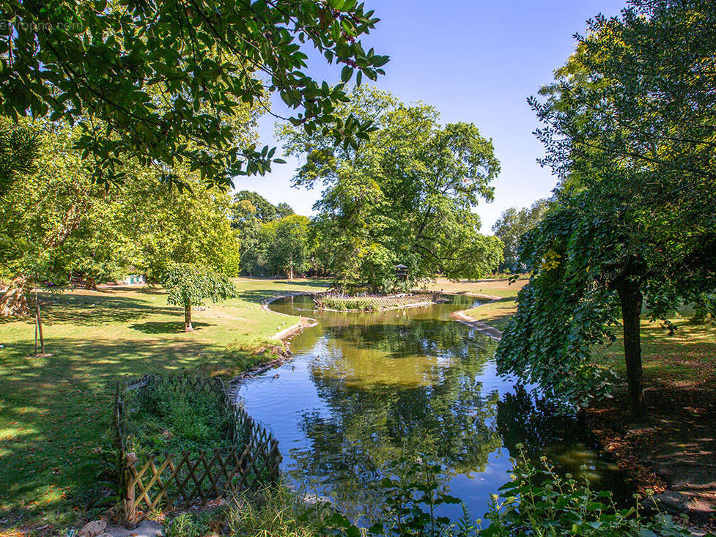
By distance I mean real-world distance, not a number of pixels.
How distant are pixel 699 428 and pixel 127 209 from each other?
76.5 feet

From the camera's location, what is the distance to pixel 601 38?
7.57m

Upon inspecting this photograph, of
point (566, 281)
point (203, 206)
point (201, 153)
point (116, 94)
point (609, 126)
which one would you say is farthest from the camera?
point (203, 206)

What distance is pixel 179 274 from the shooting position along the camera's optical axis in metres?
19.4

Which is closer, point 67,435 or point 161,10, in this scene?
point 161,10

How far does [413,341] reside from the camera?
70.5 feet

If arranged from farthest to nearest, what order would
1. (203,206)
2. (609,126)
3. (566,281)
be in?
(203,206) → (566,281) → (609,126)

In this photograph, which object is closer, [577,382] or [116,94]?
[116,94]

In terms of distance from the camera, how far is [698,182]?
239 inches

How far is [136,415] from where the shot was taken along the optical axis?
9487 millimetres

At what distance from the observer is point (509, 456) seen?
28.2 feet

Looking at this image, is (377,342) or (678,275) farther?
(377,342)

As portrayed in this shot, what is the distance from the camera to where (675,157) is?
247 inches

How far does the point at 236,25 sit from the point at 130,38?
1433 mm

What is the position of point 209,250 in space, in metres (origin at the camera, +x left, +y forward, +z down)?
(8.08, 21.61, -0.99)

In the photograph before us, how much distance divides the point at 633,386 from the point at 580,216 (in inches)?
161

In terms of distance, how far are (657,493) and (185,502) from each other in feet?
25.1

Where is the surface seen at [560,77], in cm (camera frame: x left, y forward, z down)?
(-1161, 2276, -1098)

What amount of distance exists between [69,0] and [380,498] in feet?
27.0

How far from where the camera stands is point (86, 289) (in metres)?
40.6

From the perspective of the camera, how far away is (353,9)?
357 cm

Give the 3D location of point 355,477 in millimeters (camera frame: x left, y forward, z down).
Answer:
(60, 7726, 4072)

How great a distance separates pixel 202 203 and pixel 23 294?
10.7 m
